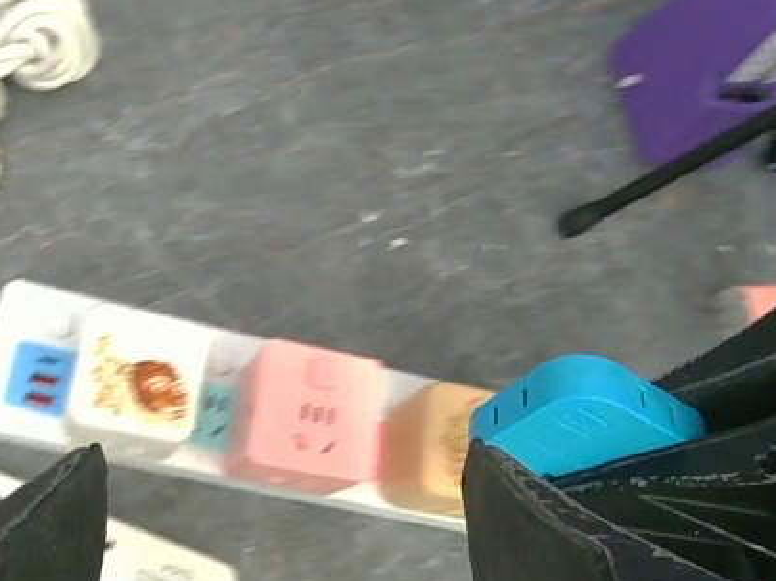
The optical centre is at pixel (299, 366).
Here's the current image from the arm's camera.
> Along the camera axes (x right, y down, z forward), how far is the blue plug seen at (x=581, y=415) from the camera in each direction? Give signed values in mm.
82, 14, 240
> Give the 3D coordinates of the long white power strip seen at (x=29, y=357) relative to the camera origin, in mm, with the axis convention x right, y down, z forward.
-133, -4, 409
